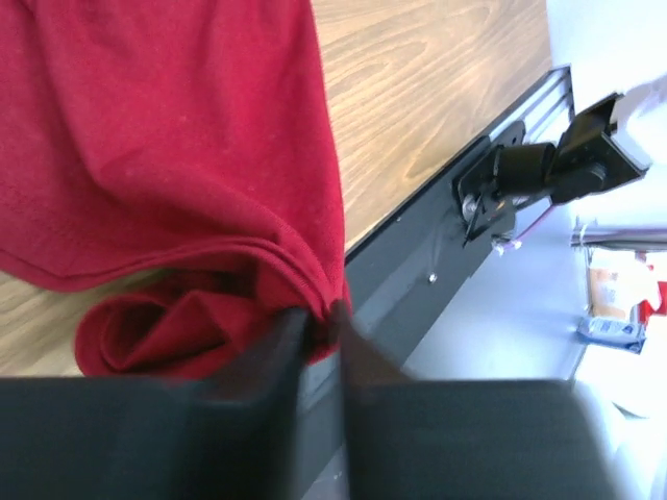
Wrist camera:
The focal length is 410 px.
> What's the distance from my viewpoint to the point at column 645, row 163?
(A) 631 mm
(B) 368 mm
(B) 368 mm
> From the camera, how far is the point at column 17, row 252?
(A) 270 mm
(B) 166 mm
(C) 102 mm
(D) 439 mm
(B) 166 mm
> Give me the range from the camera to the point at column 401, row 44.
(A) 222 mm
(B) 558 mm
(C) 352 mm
(C) 352 mm
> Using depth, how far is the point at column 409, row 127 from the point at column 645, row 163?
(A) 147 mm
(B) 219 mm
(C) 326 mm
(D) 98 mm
(B) 219 mm
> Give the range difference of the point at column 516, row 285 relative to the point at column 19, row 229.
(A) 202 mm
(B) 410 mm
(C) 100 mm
(B) 410 mm
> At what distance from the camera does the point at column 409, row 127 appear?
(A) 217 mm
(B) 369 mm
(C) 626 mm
(B) 369 mm
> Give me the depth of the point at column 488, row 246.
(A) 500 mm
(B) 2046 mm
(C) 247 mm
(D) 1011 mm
(A) 500 mm
